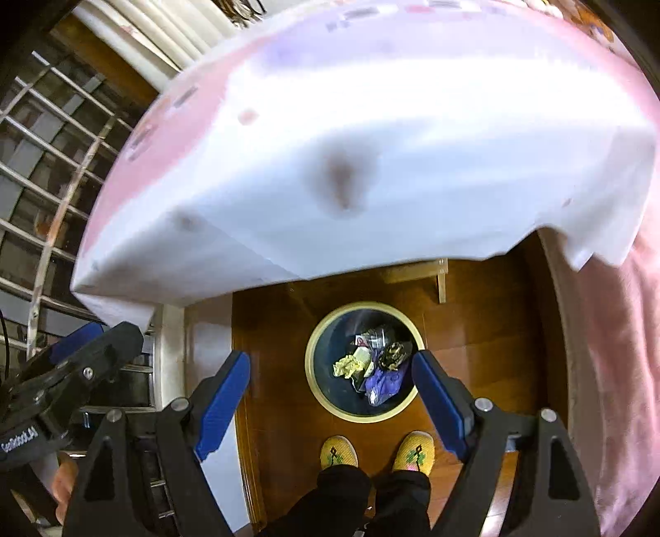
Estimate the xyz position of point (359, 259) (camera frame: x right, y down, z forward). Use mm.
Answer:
(24, -20, 205)

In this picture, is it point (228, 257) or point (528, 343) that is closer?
point (228, 257)

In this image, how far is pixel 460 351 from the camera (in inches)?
24.57

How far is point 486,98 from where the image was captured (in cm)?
8.1

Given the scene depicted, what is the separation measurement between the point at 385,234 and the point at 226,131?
13.8 cm

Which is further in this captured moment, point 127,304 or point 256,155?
point 127,304

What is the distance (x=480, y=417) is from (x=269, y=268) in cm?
18.7

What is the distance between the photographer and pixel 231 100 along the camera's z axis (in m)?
0.168

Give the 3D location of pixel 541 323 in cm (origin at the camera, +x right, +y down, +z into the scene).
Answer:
(61.6, 11.5, 54.1)

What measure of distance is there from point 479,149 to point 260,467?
1.047 metres

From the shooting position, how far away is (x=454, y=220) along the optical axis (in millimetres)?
152

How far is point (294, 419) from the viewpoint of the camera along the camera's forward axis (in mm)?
747

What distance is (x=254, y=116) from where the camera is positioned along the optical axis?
5.51 inches

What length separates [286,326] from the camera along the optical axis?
845 mm

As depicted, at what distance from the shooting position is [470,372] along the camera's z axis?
0.597 m

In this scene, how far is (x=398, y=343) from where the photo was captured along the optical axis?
1.776ft

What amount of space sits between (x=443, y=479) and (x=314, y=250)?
0.771 meters

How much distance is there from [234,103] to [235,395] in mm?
215

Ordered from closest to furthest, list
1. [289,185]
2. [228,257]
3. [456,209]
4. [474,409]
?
[474,409]
[289,185]
[456,209]
[228,257]

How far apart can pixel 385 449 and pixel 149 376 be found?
0.708m

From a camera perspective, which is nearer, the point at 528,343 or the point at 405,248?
the point at 405,248

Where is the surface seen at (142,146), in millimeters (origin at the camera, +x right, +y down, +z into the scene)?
(-289, -211, 262)

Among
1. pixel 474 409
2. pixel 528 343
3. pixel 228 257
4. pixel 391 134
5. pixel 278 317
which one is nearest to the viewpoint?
pixel 474 409
